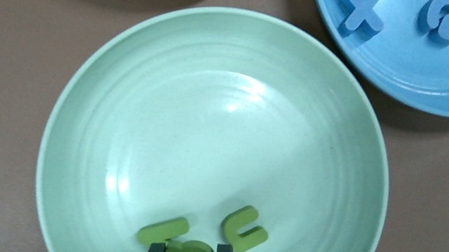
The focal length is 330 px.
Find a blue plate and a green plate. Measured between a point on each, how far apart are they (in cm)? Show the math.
Blue plate: at (428, 71), depth ≈ 22.2 cm
Green plate: at (209, 113), depth ≈ 20.8 cm
Gap in the image plane ≈ 15.0 cm
Depth gap = 22.2 - 20.8 = 1.4 cm
Distance = sqrt(gap in the image plane^2 + depth gap^2) = sqrt(15.0^2 + 1.4^2) = 15.1 cm
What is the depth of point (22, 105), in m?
0.202
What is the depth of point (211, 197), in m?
0.208
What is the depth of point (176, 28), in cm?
18.9
